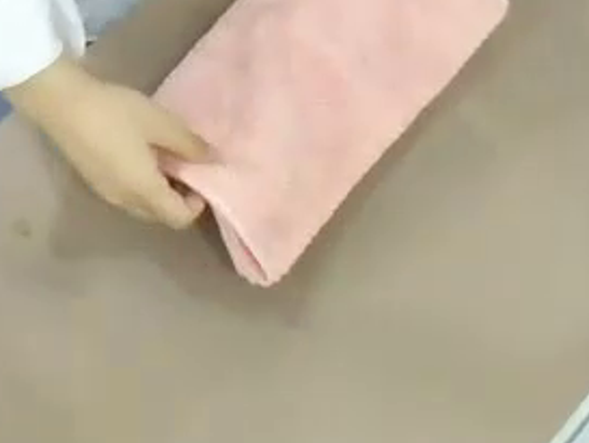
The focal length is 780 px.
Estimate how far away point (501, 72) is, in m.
0.765
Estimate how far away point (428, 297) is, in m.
0.711
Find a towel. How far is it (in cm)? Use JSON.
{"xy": [337, 78], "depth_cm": 68.0}
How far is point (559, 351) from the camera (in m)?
0.695
